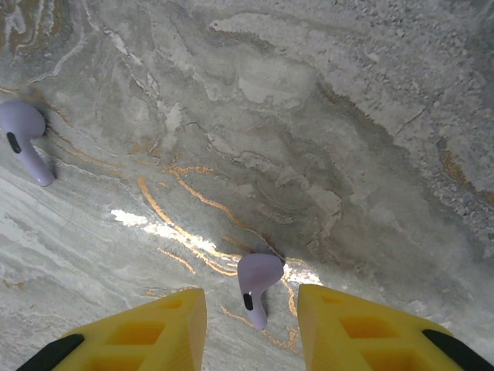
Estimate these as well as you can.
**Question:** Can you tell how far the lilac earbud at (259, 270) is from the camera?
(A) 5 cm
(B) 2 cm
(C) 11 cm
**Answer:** C

